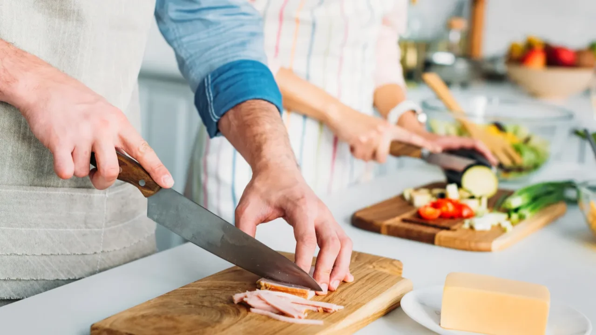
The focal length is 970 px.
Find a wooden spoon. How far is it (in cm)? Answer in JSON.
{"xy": [470, 125], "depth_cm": 172.1}
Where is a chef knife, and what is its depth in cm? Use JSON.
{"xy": [210, 229], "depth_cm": 117.0}
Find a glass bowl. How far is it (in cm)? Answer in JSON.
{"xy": [510, 125], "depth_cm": 171.7}
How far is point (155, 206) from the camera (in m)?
1.159
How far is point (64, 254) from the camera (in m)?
1.267
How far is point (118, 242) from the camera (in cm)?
131.7
